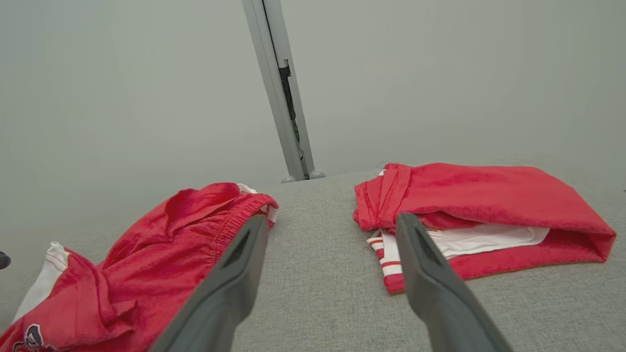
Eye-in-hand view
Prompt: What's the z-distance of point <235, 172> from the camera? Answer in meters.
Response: 0.786 meters

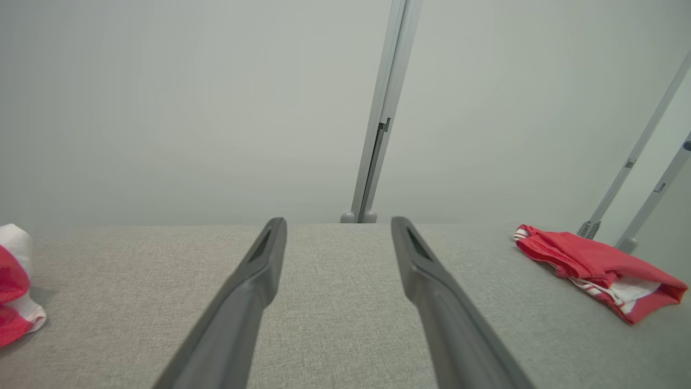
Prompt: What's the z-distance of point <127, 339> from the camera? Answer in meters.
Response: 0.198 meters

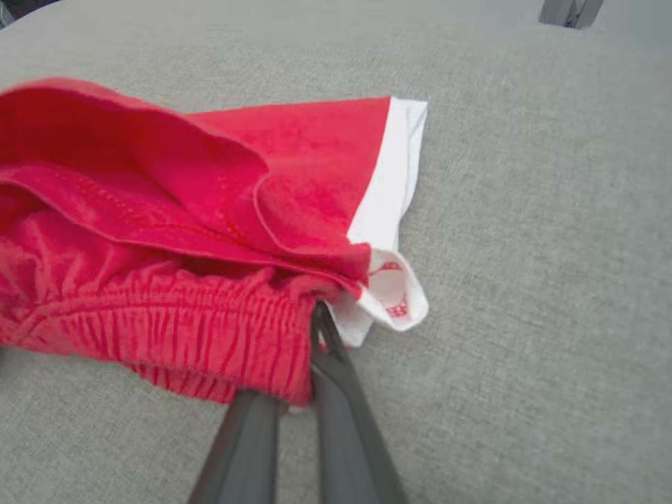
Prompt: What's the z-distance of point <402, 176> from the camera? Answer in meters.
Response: 0.144 meters

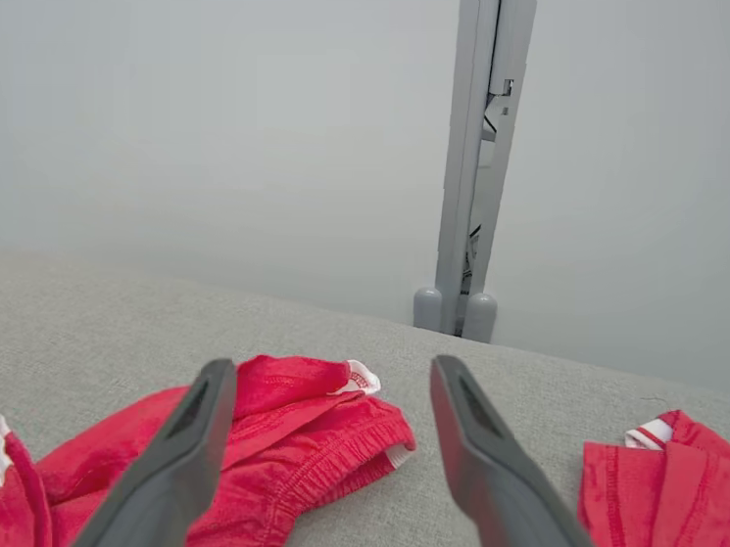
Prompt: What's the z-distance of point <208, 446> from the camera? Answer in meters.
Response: 0.077 meters

